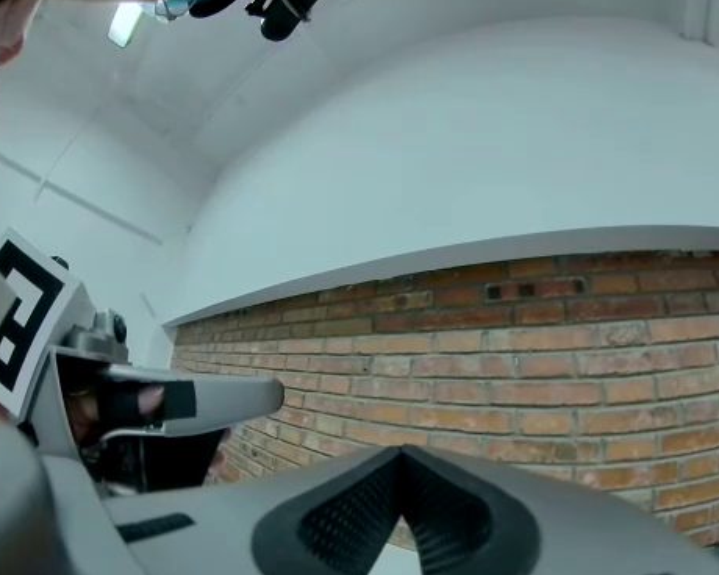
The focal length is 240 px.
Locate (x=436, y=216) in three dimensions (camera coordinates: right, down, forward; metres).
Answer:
(0.160, -0.156, 0.487)

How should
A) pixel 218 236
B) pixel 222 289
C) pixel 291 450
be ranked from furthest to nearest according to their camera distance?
pixel 218 236 → pixel 222 289 → pixel 291 450

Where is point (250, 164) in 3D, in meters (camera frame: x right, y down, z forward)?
(-0.774, -0.872, 1.596)

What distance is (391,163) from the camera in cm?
65.4

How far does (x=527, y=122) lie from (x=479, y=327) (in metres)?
0.54

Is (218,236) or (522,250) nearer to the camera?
(522,250)

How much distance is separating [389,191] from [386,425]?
0.59 meters

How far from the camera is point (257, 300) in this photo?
3.014 feet

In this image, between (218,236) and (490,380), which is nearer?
(490,380)

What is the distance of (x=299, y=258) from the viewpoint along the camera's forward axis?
2.330ft

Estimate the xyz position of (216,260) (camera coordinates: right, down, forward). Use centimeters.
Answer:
(-74.1, -15.8, 118.6)

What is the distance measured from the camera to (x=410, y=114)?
731 millimetres

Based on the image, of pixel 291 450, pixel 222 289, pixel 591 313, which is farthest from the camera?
pixel 222 289

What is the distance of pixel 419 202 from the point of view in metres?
0.53

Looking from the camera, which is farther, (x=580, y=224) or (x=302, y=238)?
(x=302, y=238)

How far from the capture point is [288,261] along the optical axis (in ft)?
2.43

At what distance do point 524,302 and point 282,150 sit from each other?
141.8 cm

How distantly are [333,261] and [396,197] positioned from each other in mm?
223

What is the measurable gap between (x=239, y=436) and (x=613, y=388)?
3.868ft

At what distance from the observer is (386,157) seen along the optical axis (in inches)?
26.83

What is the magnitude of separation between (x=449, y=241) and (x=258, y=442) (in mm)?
889

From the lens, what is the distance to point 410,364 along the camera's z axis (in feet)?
1.74

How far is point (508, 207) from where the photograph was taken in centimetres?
40.1
